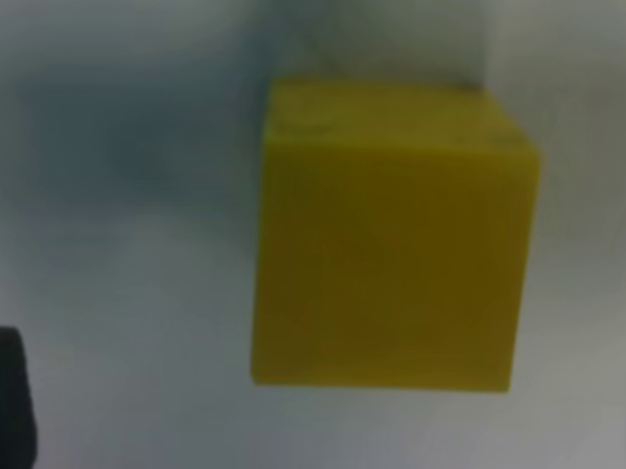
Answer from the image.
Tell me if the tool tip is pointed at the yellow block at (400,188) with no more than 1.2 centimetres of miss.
no

